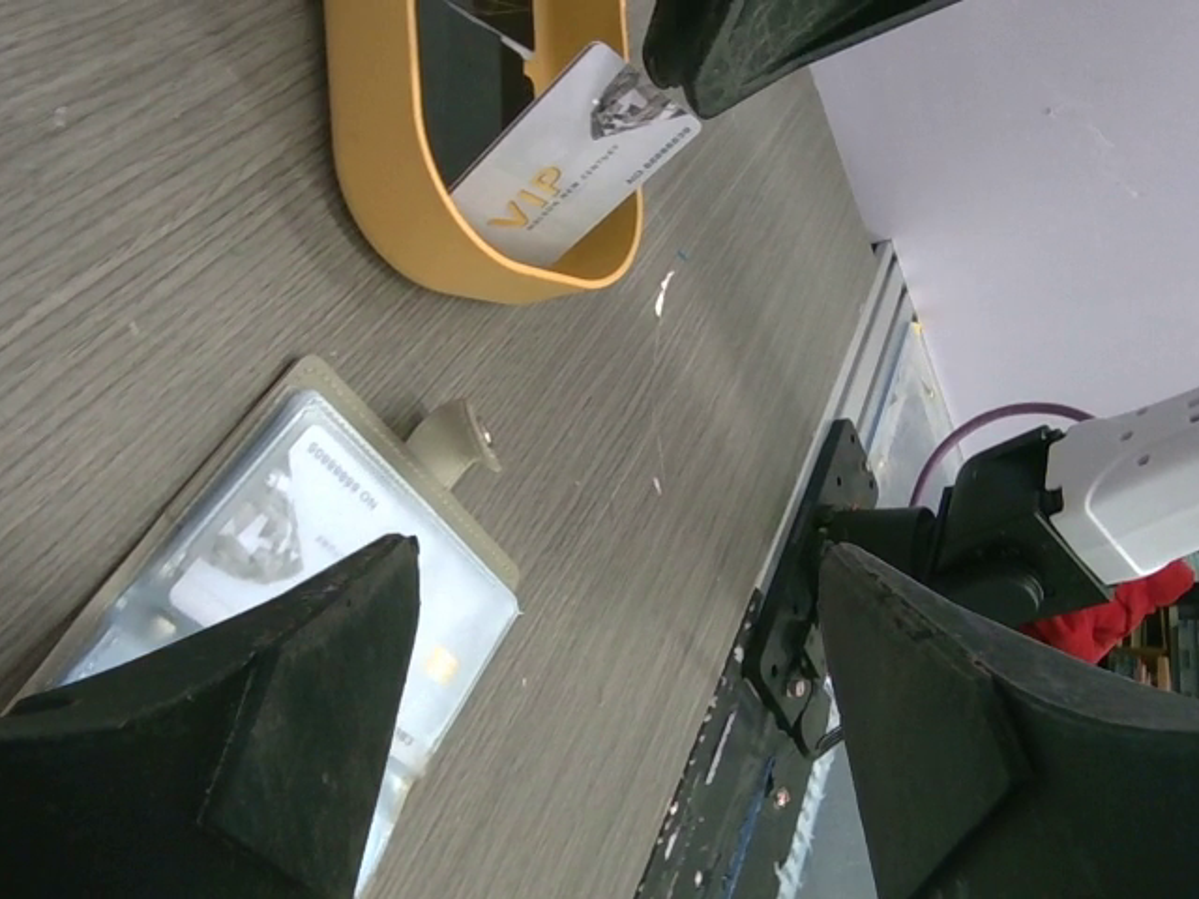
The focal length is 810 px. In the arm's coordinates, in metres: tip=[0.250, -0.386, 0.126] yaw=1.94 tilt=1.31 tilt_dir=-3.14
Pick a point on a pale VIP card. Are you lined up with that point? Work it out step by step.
Pale VIP card: pixel (598, 132)
Spot straight below the gripper: (291, 582)
Gap right in the picture ≈ 0.035 m
Gap up in the picture ≈ 0.125 m
Picture right, in the arm's axes = (cos(yaw), sin(yaw)) = (cos(1.94), sin(1.94)) = (-0.361, 0.933)
Picture up, in the arm's axes = (-sin(yaw), cos(yaw)) = (-0.933, -0.361)
Move = gap right × picture right + gap up × picture up = 0.035 × (-0.361, 0.933) + 0.125 × (-0.933, -0.361) = (-0.129, -0.012) m
Goal = tip + move = (0.250, -0.386) + (-0.129, -0.012) = (0.121, -0.398) m
Length of the move = √((-0.129)² + (-0.012)²) = 0.130 m
Lined up (within 0.02 m)? 0.130 ≥ 0.02, so no
